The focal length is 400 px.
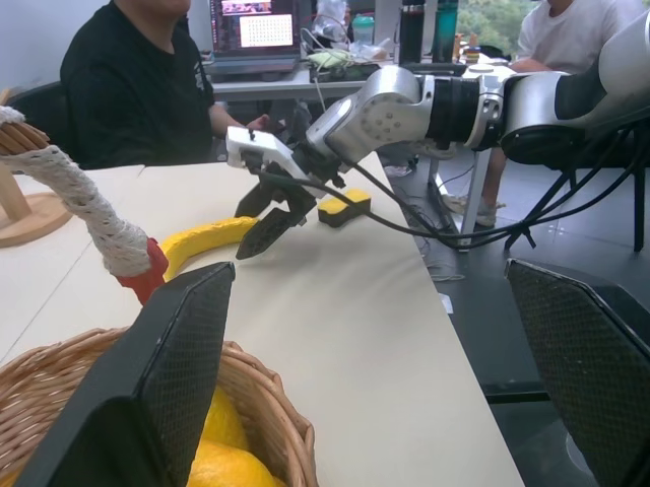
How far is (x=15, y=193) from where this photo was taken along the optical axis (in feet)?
1.833

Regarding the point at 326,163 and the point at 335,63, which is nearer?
the point at 326,163

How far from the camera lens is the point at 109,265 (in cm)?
19.2

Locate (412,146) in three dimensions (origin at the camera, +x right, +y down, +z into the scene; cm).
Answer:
(8.7, -9.8, 39.6)

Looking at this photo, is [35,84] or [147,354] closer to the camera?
[147,354]

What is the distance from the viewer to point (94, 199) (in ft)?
0.537

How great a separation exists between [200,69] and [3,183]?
2.264 ft

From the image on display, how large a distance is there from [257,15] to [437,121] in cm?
121.5

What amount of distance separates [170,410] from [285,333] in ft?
0.988

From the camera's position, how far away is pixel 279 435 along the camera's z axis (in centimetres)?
18.3

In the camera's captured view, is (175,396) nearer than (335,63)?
Yes

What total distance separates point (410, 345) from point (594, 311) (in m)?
0.286

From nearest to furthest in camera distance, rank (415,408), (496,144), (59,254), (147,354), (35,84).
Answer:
(147,354), (415,408), (496,144), (59,254), (35,84)

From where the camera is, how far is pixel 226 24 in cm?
134.7

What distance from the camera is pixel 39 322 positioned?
39.0 centimetres

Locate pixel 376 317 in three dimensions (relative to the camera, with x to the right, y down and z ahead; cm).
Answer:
(4.8, 6.7, 37.5)

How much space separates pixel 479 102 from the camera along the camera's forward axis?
35.8 cm

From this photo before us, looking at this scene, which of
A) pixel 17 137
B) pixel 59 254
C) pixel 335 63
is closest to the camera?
pixel 17 137

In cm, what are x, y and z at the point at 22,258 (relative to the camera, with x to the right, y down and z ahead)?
(-37.9, 1.6, 49.7)

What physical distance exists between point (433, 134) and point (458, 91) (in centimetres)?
4.3

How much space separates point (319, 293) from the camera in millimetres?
404

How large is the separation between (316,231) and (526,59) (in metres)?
1.254

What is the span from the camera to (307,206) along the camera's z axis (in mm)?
427
